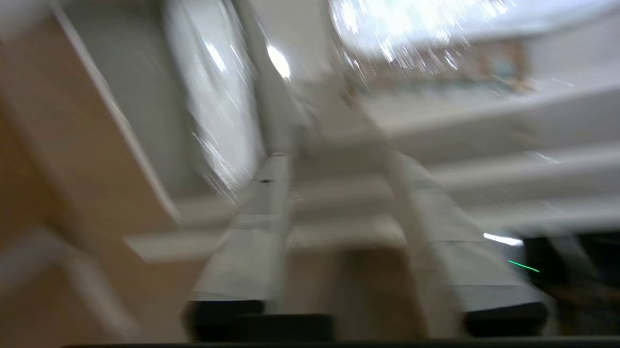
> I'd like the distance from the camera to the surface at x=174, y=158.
Depth: 18.4 inches.
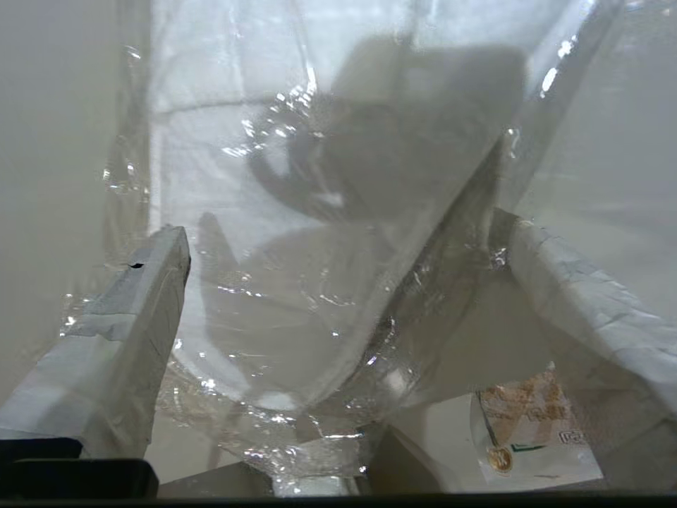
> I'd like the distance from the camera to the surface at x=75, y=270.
Depth: 9.5 inches.
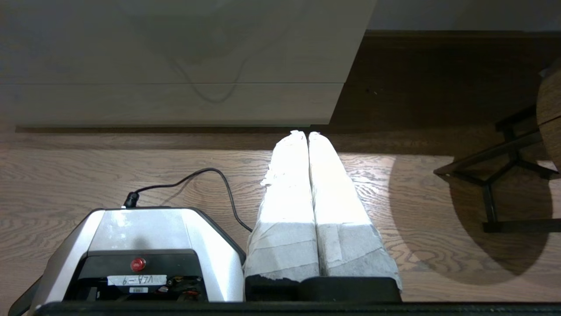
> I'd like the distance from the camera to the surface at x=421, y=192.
Depth: 34.7 inches.
